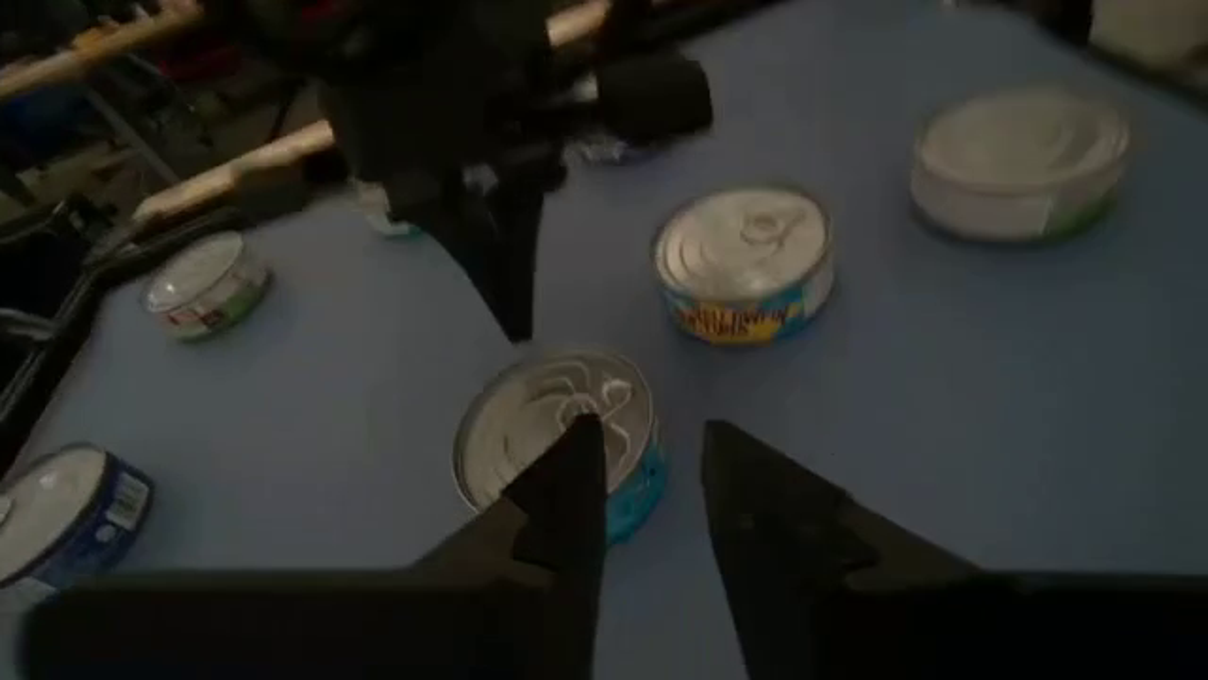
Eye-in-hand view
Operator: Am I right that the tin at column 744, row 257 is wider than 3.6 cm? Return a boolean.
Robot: true
